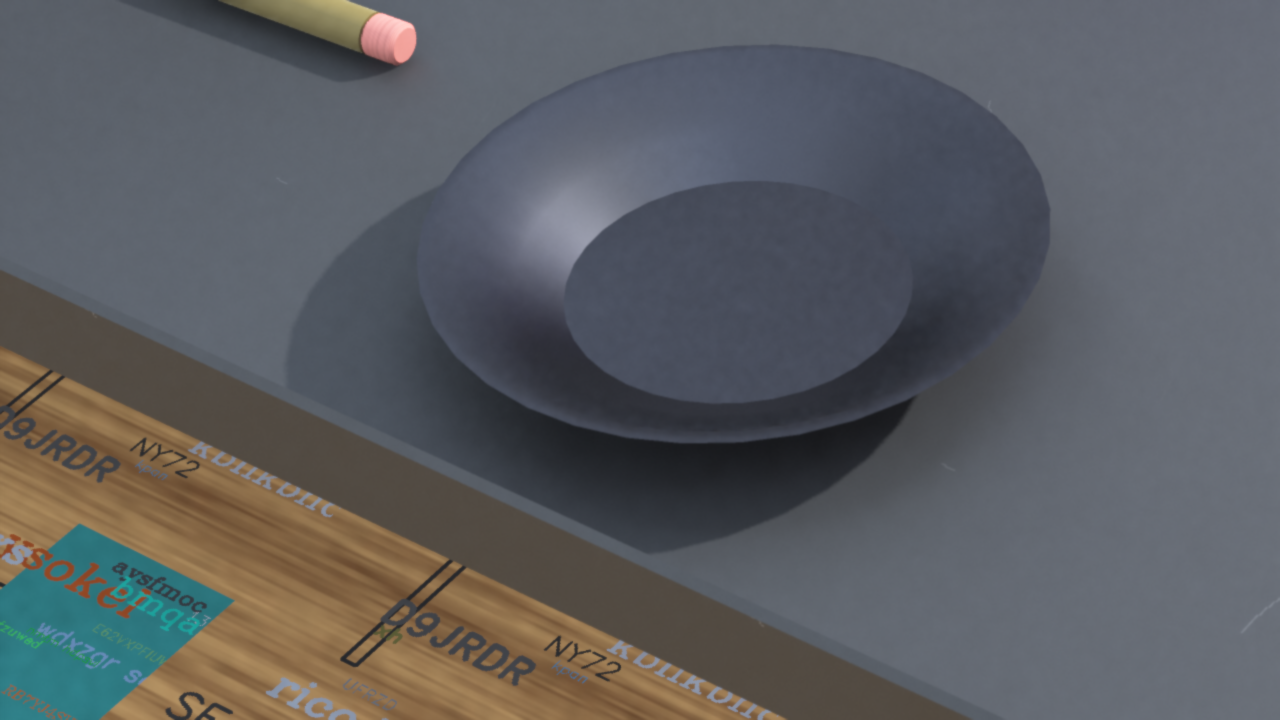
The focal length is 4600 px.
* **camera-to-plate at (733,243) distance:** 40.8 inches
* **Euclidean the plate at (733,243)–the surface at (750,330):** 1.2 inches
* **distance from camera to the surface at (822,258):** 40.5 inches
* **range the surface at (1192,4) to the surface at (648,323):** 6.7 inches
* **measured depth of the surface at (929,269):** 40.1 inches
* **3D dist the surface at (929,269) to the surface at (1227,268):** 2.6 inches
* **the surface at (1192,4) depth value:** 43.2 inches
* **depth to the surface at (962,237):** 40.1 inches
